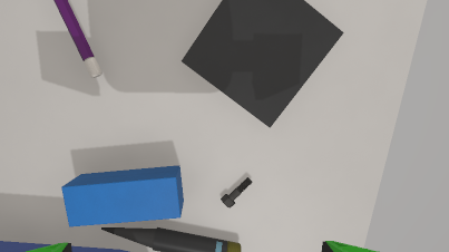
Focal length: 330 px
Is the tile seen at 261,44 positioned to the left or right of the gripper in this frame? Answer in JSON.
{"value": "right"}

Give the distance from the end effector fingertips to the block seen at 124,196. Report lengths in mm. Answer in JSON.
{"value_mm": 97}

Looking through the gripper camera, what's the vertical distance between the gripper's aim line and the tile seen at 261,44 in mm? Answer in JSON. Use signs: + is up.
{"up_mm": 91}

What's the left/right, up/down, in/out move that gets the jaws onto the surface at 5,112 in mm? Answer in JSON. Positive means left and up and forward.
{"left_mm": 144, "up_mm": 44, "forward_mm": 126}

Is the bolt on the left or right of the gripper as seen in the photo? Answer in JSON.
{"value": "right"}

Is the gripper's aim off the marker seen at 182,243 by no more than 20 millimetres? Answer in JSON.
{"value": false}

